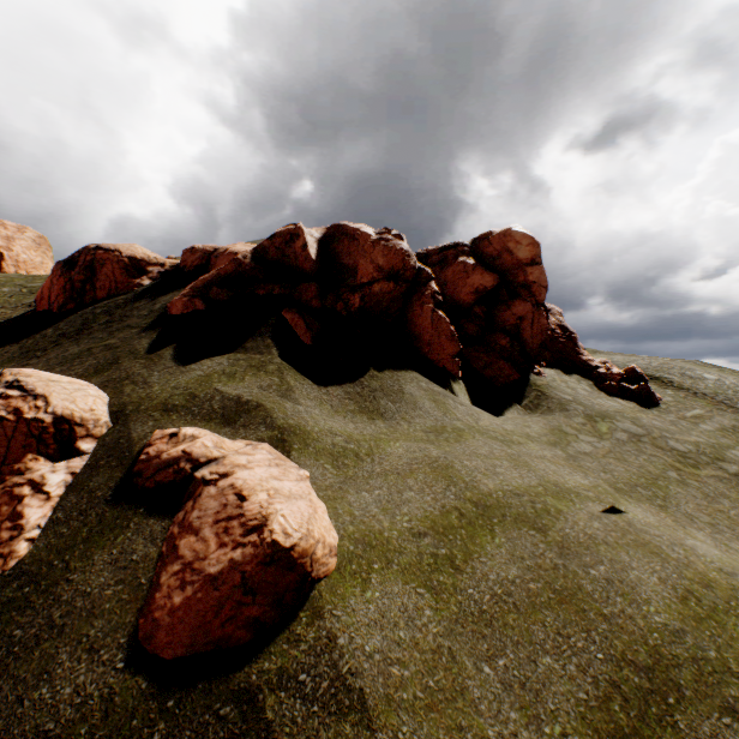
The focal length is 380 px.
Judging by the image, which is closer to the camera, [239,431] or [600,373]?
[239,431]

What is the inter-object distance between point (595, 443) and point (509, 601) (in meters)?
10.8

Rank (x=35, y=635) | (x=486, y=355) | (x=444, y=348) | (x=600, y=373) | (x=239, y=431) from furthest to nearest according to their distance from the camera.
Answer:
(x=600, y=373)
(x=486, y=355)
(x=444, y=348)
(x=239, y=431)
(x=35, y=635)

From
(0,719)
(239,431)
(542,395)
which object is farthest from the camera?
(542,395)

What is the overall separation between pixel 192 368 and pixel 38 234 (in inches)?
2083

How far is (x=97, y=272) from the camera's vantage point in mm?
19029

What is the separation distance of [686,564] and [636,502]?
3.40 meters

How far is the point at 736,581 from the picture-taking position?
25.8 ft

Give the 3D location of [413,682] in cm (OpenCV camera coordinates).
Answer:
(57, 403, 494)

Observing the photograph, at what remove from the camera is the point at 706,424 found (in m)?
18.4

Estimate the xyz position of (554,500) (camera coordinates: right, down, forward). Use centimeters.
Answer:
(436, 309, 900)

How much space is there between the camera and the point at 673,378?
130ft

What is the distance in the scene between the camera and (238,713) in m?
4.38

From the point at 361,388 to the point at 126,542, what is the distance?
7.20m

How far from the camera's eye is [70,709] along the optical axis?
14.9ft

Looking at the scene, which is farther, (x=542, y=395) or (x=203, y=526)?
(x=542, y=395)

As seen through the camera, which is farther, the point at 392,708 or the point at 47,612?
the point at 47,612

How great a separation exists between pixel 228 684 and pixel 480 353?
1756 cm

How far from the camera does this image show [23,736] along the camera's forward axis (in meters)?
4.39

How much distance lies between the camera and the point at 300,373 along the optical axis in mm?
11538

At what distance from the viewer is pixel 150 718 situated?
444 centimetres

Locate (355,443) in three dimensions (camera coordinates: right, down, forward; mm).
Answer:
(-339, 1821, 9464)

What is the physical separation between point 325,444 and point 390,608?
4026 mm
